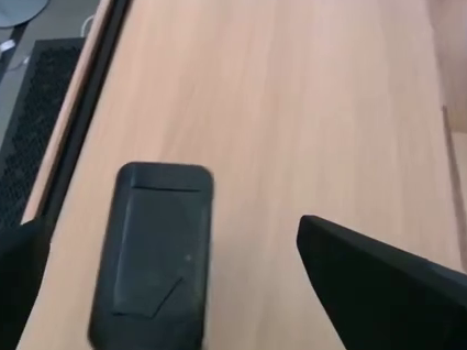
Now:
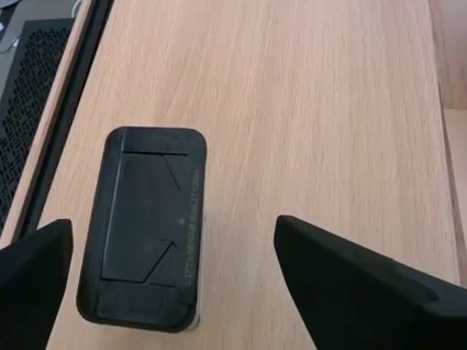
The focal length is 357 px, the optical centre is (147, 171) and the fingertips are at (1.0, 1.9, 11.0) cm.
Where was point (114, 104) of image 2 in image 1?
[124, 130]
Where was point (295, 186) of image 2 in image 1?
[301, 208]
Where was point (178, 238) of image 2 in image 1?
[186, 274]
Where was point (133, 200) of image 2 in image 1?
[143, 236]
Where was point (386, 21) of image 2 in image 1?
[389, 49]
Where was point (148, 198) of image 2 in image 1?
[158, 234]
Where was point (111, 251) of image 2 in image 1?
[121, 286]
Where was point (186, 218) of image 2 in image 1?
[193, 255]
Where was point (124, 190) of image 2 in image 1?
[134, 225]
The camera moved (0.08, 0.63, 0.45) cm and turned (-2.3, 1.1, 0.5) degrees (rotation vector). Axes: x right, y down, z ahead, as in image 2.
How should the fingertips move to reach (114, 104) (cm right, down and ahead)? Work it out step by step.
Same point in image 1: (124, 130)
Lens distortion: small
Without the rotation = (124, 130) rotated by (2.3, -1.1, -0.5) degrees = (117, 116)
Parallax in y = 116 - 104 = 12 px
Pixels from centre = 116 - 171 = -55 px
Depth = (focal length × move down - pixels from centre × move ahead) / parallax = (357 × 0.63 - (-55) × 0.45) / 12 = (224.91 - (-24.75)) / 12 = 249.66 / 12 = 20.8 cm
Right of the camera = (x - centre x) × depth / focal length = (114 - 147) × 20.8 / 357 = -1.9 cm
Down from the camera = (y - centre y) × depth / focal length = (104 - 171) × 20.8 / 357 = -3.9 cm
From the fingertips = (right, down, depth) - fingertips = (-1.9, -3.9, 20.8) - (1.0, 1.9, 11.0) = (-2.9, -5.8, 9.8) cm
Between the fingers? no
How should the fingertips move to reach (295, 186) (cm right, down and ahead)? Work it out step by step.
Same point in image 1: (301, 208)
Lens distortion: small
Without the rotation = (301, 208) rotated by (2.3, -1.1, -0.5) degrees = (293, 192)
Parallax in y = 192 - 186 = 6 px, too small to triangulate
Depth ≈ 17.6 cm
Right of the camera = (x - centre x) × depth / focal length = (295 - 147) × 17.6 / 357 = 7.3 cm
Down from the camera = (y - centre y) × depth / focal length = (186 - 171) × 17.6 / 357 = 0.7 cm
From the fingertips = (right, down, depth) - fingertips = (7.3, 0.7, 17.6) - (1.0, 1.9, 11.0) = (6.3, -1.2, 6.6) cm
Between the fingers? no
